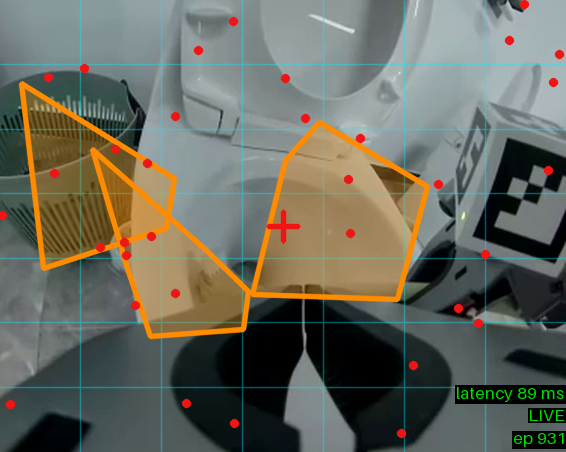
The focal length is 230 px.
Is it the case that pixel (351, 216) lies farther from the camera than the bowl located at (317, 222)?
No.
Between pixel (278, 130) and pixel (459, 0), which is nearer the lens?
Pixel (278, 130).
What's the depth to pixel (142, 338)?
2.7 in.
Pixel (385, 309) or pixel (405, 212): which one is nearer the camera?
Pixel (385, 309).
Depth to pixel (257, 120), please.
10.5 in.
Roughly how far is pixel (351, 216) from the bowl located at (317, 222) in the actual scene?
3.0 in.
